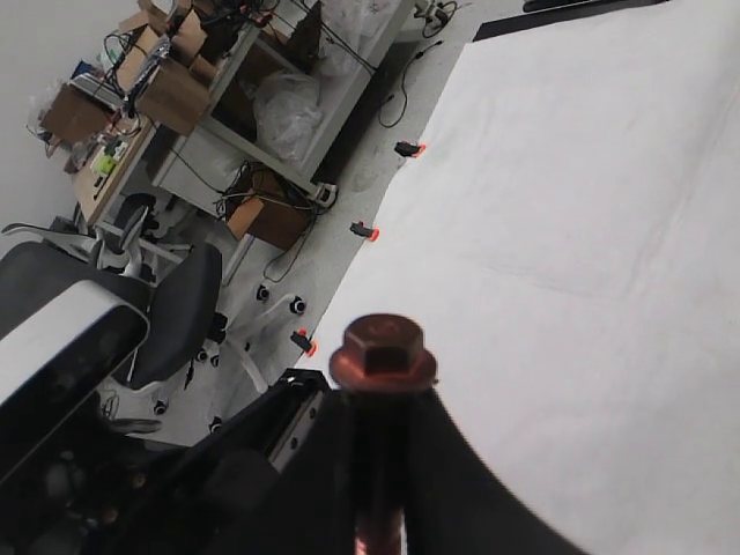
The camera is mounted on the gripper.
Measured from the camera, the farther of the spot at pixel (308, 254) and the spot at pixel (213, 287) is the spot at pixel (308, 254).
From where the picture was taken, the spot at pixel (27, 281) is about 2.41 m away.
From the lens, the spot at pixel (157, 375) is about 2.12 m away.
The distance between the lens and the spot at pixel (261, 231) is 2.70 m.
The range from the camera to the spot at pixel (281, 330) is 2.48 m.
